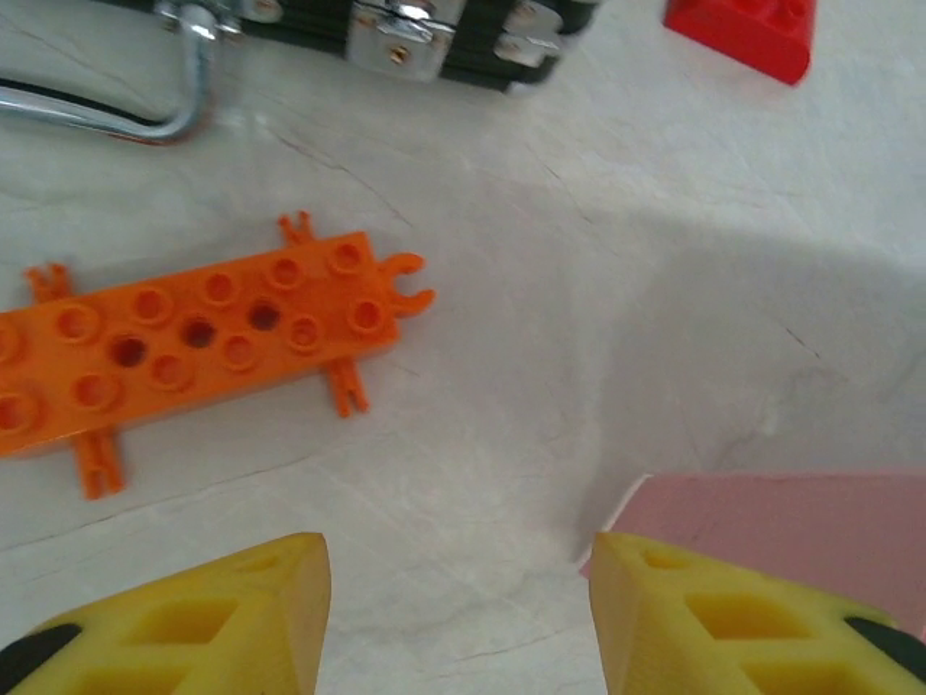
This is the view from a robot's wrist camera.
**Question:** The orange studded plate at 203,348 - right of the hand or not?
**Answer:** Nope

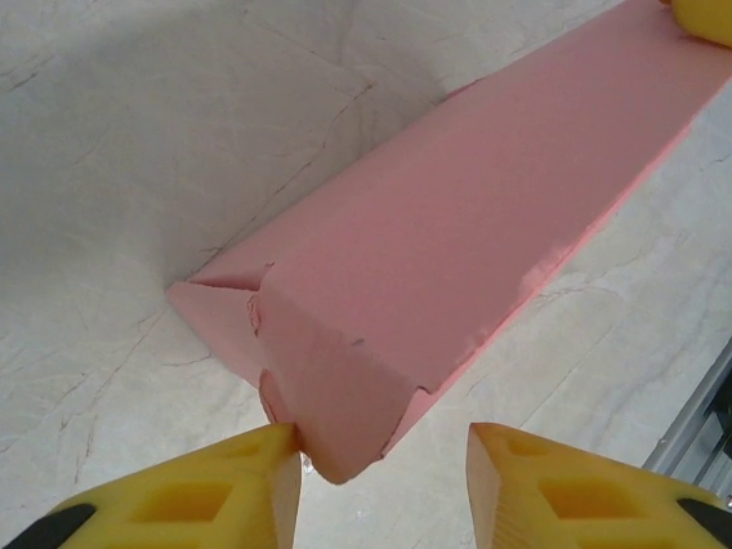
**Question:** The box at 490,206 - right of the hand or not?
**Answer:** Yep

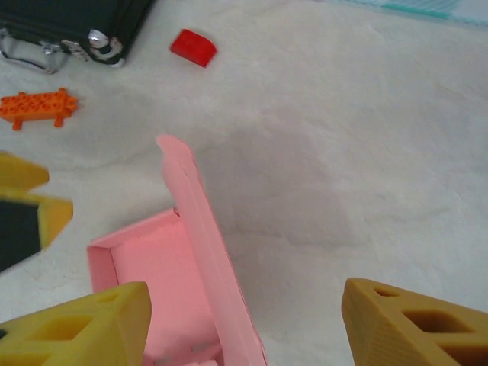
**Question:** The small orange block at 38,107 - right of the hand or not?
**Answer:** Nope

